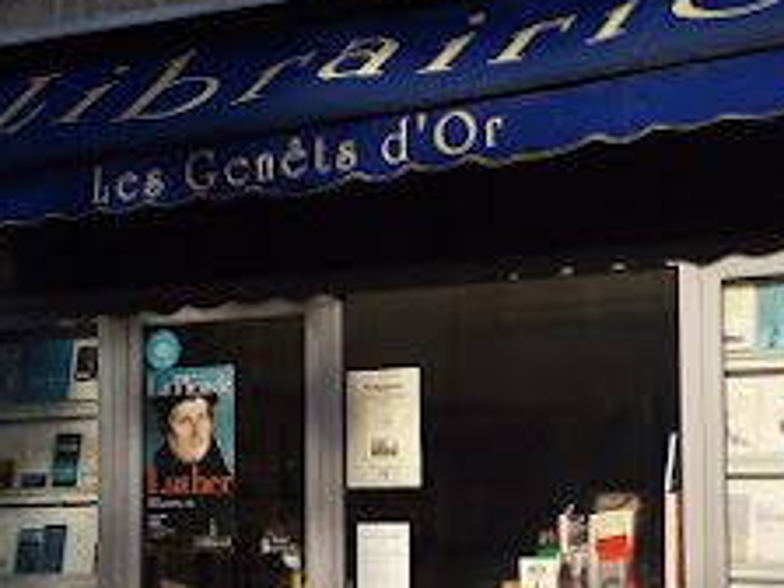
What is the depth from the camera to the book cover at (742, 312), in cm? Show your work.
Edges: (739, 283), (739, 349)
Physical span across the view ≈ 25.7 cm
Span in the image = 349 − 283 = 66 px
Focal length ≈ 1300 px
Depth = focal length × physical span ÷ span in the image = 1300 × 25.7 ÷ 66 = 506.2 cm
